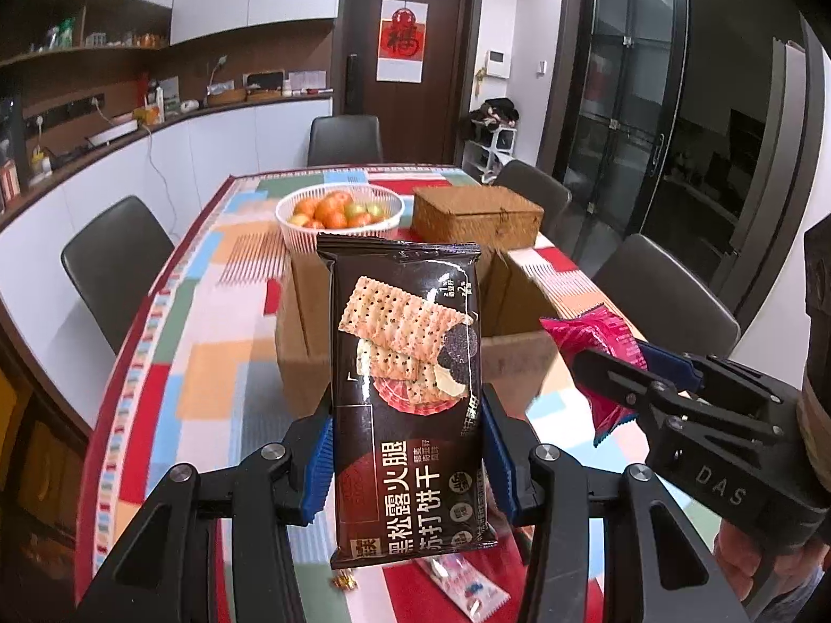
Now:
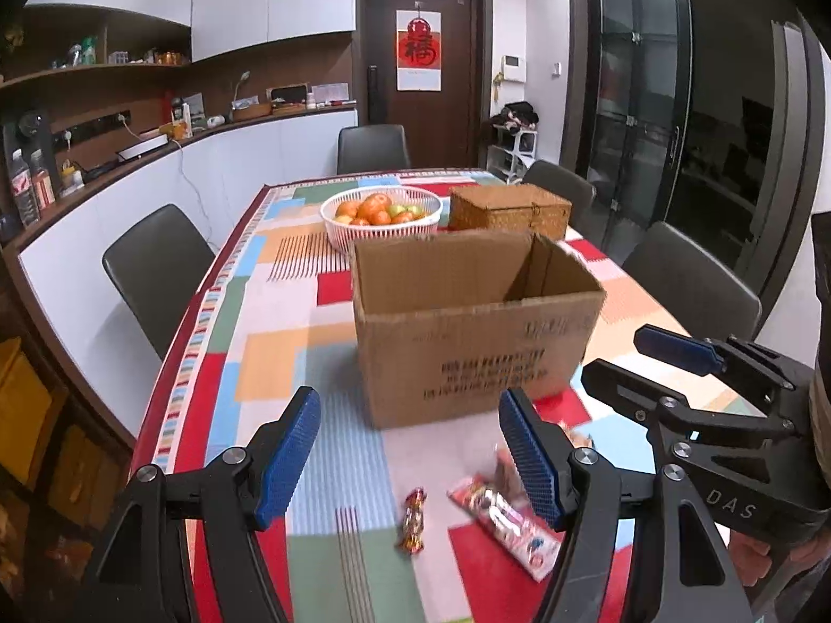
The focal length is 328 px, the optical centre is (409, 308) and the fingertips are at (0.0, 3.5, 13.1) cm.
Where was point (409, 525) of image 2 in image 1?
[342, 563]
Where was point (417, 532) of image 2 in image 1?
[350, 570]
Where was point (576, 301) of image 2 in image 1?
[529, 341]
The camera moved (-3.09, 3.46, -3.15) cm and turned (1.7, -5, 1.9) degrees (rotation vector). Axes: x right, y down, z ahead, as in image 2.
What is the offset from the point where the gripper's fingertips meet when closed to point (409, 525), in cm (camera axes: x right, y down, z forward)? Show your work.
Same point in image 1: (342, 563)
Lens distortion: too large to triangulate
Depth: about 23.7 cm
Right of the camera: about 0.0 cm
Down from the camera: about 18.7 cm
From the fingertips = (right, down, depth) - fingertips = (0.0, 18.7, 23.7) - (0.0, 3.5, 13.1) = (0.0, 15.2, 10.6) cm
If I closed now, would that point be between the fingertips? no
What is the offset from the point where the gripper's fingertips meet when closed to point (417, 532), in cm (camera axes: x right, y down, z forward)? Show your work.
Same point in image 1: (350, 570)
Lens distortion: too large to triangulate
Depth: about 23.3 cm
Right of the camera: about 0.7 cm
Down from the camera: about 19.2 cm
From the fingertips = (right, down, depth) - fingertips = (0.7, 19.2, 23.3) - (0.0, 3.5, 13.1) = (0.7, 15.7, 10.2) cm
If I closed now, would that point be between the fingertips? no
